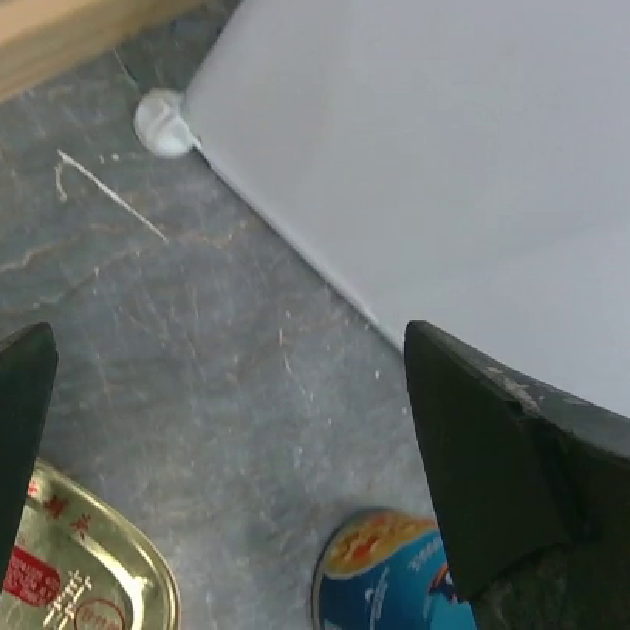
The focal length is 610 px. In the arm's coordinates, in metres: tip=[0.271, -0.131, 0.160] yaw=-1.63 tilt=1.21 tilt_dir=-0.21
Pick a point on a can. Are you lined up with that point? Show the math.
Can: at (383, 571)
Where the gripper would land if lowered straight down: (105, 387)
Gap right in the image ≈ 0.114 m
Gap up in the image ≈ -0.078 m
Image right, in the arm's axes = (cos(yaw), sin(yaw)) = (cos(-1.63), sin(-1.63)) = (-0.059, -0.998)
Image up, in the arm's axes = (-sin(yaw), cos(yaw)) = (0.998, -0.059)
Move = gap right × image right + gap up × image up = 0.114 × (-0.059, -0.998) + (-0.078) × (0.998, -0.059) = (-0.085, -0.109) m
Goal = tip + move = (0.271, -0.131) + (-0.085, -0.109) = (0.186, -0.240) m
Distance to move = √((-0.085)² + (-0.109)²) = 0.138 m
Lined up (within 0.02 m)? 0.138 ≥ 0.02, so no
